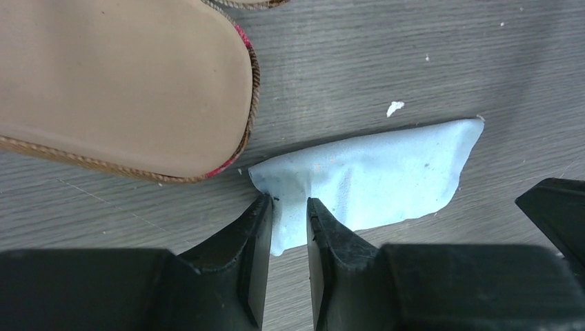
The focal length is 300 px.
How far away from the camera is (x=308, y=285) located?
19.6 centimetres

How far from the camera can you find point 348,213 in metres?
0.173

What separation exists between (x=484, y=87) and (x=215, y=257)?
0.557 ft

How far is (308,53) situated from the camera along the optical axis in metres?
0.122

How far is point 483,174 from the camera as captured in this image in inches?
7.99

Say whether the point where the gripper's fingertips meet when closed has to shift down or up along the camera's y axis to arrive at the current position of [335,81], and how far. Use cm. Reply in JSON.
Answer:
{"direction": "up", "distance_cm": 5.6}

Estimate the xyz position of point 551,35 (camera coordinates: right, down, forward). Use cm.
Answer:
(14.3, -7.3, 16.3)

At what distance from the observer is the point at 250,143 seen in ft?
0.436

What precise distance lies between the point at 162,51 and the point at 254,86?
0.030 meters

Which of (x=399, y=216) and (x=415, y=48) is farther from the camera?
(x=399, y=216)

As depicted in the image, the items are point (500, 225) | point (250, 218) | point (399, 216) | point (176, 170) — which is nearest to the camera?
point (176, 170)

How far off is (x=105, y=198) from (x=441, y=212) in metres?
0.202

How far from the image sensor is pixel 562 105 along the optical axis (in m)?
0.196

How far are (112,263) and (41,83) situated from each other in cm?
6.3

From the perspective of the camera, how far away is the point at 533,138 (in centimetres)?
20.3

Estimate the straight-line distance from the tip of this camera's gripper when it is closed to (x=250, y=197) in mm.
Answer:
18

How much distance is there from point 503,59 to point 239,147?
15.7 cm

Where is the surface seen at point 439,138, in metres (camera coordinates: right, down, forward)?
(0.083, -0.016, 0.167)

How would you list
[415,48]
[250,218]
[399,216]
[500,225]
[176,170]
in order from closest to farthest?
[176,170]
[250,218]
[415,48]
[399,216]
[500,225]

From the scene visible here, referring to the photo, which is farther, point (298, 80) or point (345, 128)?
point (345, 128)

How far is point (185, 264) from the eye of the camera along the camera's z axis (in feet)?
0.133

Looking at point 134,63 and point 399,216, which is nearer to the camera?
point 134,63

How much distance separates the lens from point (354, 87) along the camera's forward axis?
137mm

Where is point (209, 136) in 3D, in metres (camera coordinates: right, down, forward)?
(-0.024, -0.009, 0.086)

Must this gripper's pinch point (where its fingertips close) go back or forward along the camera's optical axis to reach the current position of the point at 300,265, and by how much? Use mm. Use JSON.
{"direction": "forward", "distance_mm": 34}

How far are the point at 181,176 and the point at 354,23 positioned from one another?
0.094 m

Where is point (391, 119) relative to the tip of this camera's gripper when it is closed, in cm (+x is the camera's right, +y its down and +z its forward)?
(5.4, -4.2, 0.4)
